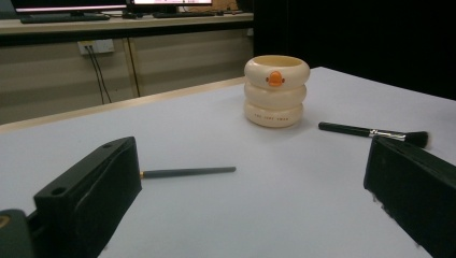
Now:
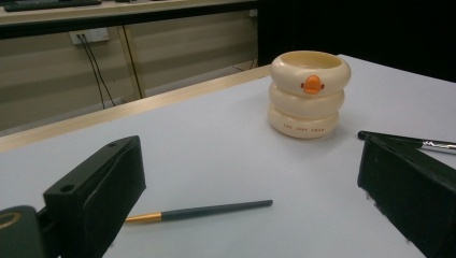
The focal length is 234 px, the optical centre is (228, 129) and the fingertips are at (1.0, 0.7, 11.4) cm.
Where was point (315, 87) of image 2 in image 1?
[277, 81]
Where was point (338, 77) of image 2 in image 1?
[298, 74]
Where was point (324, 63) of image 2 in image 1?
[287, 63]
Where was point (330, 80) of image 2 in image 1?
[291, 75]
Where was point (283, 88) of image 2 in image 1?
[255, 84]
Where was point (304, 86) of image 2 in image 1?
[269, 80]
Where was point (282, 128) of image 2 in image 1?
[254, 118]
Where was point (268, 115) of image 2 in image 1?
[244, 109]
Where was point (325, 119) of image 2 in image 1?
[290, 111]
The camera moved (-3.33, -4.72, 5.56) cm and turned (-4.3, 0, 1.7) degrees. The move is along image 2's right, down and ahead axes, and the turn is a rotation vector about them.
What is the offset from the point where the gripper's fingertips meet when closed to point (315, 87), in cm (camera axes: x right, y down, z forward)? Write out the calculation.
Match in image 1: (277, 81)
Lens distortion: small
With the camera's turn undone = (277, 81) rotated by (4.3, 0, -1.7) degrees = (276, 61)
Parallax in x = 276 - 315 = -39 px
Pixels from centre = 276 - 228 = 48 px
Depth = (focal length * move right - pixels from centre * move ahead) / parallax = (234 * (-3.33) - 48 * 5.56) / (-39) = (-779.22 - 266.88) / (-39) = -1046.1 / (-39) = 26.8 cm
Right of the camera = (x - centre x) * depth / focal length = (315 - 228) * 26.8 / 234 = 10.0 cm
Down from the camera = (y - centre y) * depth / focal length = (87 - 129) * 26.8 / 234 = -4.8 cm
From the fingertips = (right, down, depth) - fingertips = (10.0, -4.8, 26.8) - (1.0, 0.7, 11.4) = (9.0, -5.5, 15.4) cm
Is that point where the fingertips would close? no
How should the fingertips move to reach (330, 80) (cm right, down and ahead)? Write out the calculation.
Match in image 1: (291, 75)
Lens distortion: small
With the camera's turn undone = (291, 75) rotated by (4.3, 0, -1.7) degrees = (290, 54)
Parallax in x = 290 - 330 = -40 px
Pixels from centre = 290 - 228 = 62 px
Depth = (focal length * move right - pixels from centre * move ahead) / parallax = (234 * (-3.33) - 62 * 5.56) / (-40) = (-779.22 - 344.72) / (-40) = -1123.94 / (-40) = 28.1 cm
Right of the camera ~ 12.3 cm
Down from the camera ~ -6.0 cm
From the fingertips = (right, down, depth) - fingertips = (12.3, -6.0, 28.1) - (1.0, 0.7, 11.4) = (11.3, -6.7, 16.7) cm
Is that point where the fingertips would close? no
